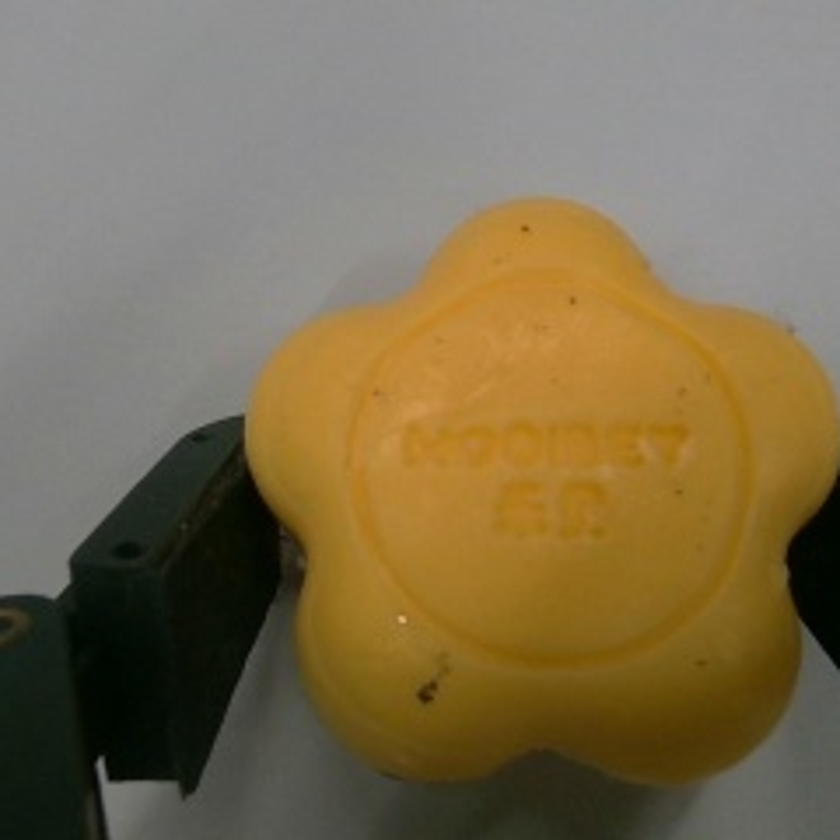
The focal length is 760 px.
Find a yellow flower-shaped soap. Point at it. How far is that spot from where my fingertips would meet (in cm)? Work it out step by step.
Where the fingertips would meet: pixel (509, 470), depth ≈ 11.4 cm
Yellow flower-shaped soap: pixel (544, 435), depth ≈ 6.7 cm
Forward = object depth - fingertip depth = 6.7 - 11.4 = -4.7 cm
Right of the fingertips ≈ -0.1 cm
Down from the fingertips ≈ -0.6 cm
Distance = sqrt(forward^2 + right^2 + down^2) = sqrt((-4.7)^2 + (-0.1)^2 + (-0.6)^2) = 4.7 cm
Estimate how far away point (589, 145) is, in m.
0.122
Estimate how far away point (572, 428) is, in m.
0.067
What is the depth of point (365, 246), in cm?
11.8
